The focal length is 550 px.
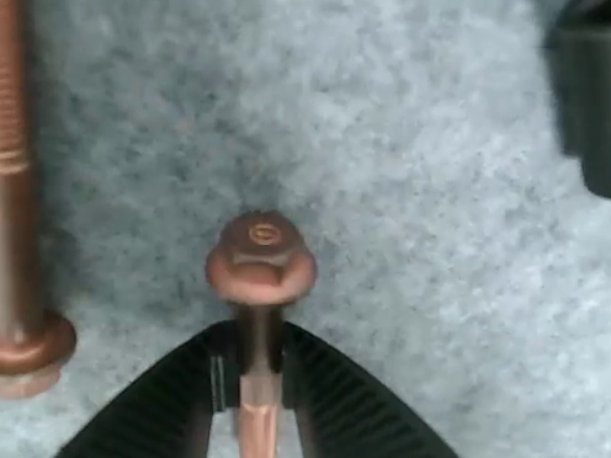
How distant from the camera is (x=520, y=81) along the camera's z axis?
102 millimetres

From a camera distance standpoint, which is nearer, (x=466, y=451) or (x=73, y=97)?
(x=73, y=97)

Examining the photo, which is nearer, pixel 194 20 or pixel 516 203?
pixel 194 20

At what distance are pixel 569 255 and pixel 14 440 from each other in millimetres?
136

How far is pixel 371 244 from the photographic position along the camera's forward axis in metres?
0.116

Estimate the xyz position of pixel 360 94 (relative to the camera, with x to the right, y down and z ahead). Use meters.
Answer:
(0.010, -0.023, 0.098)

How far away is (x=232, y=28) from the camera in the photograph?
0.089m

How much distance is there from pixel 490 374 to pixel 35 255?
0.371ft

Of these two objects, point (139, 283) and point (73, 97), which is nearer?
point (73, 97)

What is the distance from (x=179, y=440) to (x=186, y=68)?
60 mm

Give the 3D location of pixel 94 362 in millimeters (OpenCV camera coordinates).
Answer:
(-47, 29, 121)

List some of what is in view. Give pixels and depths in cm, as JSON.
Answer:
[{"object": "short bolt", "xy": [260, 318], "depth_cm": 10.7}]

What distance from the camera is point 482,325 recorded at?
0.135 metres

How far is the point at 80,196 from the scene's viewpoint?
99mm

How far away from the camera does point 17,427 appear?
0.128 meters

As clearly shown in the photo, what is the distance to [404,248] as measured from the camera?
118mm

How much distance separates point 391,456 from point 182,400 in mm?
36

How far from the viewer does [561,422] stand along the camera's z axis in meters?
0.163
